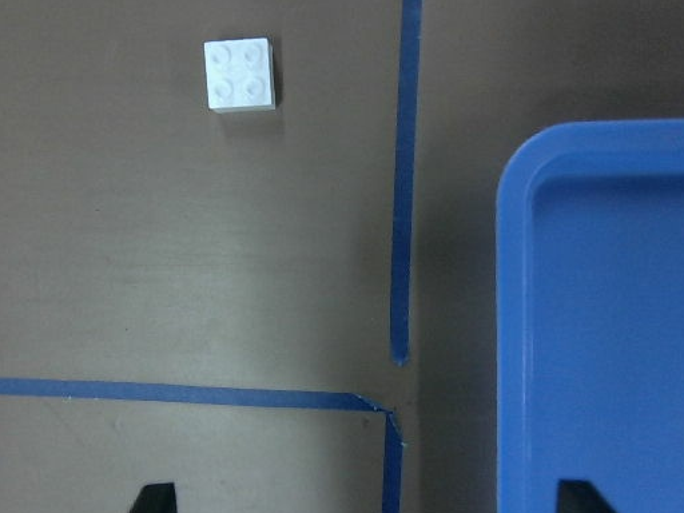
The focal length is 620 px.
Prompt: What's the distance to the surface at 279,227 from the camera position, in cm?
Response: Looking through the camera, the surface at 279,227 is about 33.3 centimeters away.

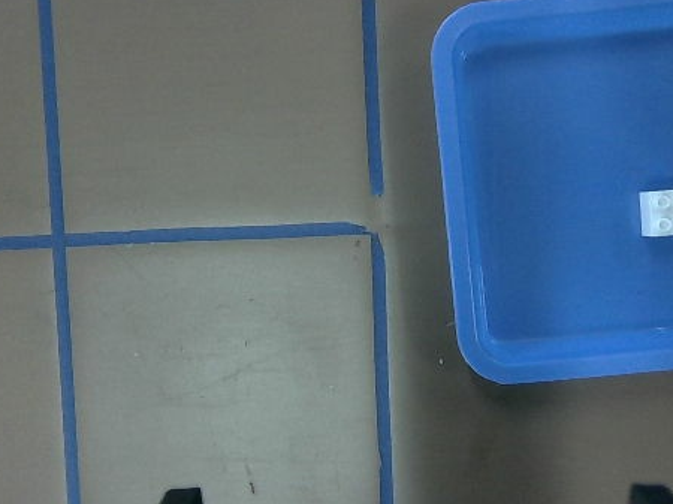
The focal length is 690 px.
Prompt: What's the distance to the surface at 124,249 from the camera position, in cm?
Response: Looking through the camera, the surface at 124,249 is about 52.6 centimeters away.

